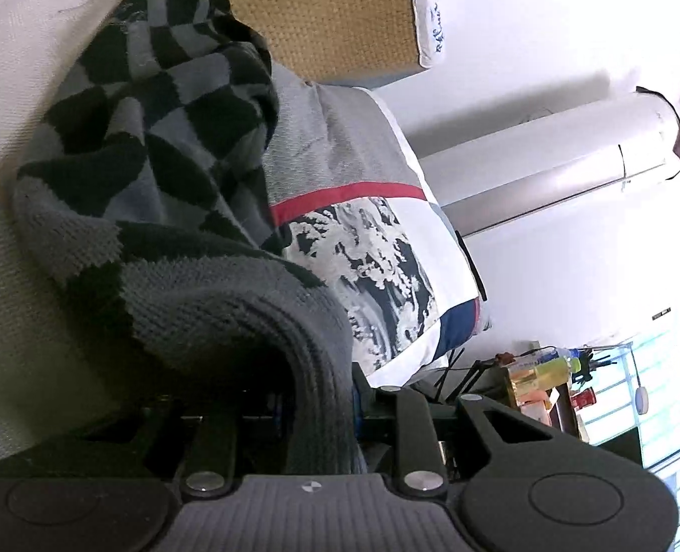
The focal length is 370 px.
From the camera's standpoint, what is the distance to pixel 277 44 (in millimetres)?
622

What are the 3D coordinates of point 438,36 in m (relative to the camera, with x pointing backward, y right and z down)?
(-0.713, 0.236, -0.555)

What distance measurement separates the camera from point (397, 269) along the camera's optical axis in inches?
20.09

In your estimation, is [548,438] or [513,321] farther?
[513,321]

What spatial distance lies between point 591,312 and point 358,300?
1239mm

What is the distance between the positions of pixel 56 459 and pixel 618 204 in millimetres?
1496

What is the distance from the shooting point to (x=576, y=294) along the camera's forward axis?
3.942 ft

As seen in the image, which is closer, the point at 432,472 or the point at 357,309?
the point at 432,472

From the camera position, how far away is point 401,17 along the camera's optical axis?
0.636 m

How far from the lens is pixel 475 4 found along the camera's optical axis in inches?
31.07

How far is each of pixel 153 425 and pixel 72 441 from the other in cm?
2.0

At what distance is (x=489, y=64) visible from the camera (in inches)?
40.48

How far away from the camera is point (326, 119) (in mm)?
600

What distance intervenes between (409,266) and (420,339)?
0.349 ft

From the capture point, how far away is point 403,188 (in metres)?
0.635

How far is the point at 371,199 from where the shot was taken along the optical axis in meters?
0.552

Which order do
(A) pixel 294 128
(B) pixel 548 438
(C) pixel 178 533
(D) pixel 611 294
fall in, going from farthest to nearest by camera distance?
(D) pixel 611 294, (A) pixel 294 128, (B) pixel 548 438, (C) pixel 178 533

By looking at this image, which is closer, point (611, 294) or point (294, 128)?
point (294, 128)

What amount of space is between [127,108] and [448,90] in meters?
1.179

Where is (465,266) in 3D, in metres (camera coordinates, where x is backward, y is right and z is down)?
(-0.660, 0.232, -0.017)

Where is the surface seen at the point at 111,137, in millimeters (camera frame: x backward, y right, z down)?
(-169, -126, -79)

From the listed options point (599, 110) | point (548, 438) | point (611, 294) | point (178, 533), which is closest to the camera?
point (178, 533)

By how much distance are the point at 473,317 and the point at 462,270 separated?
89 millimetres
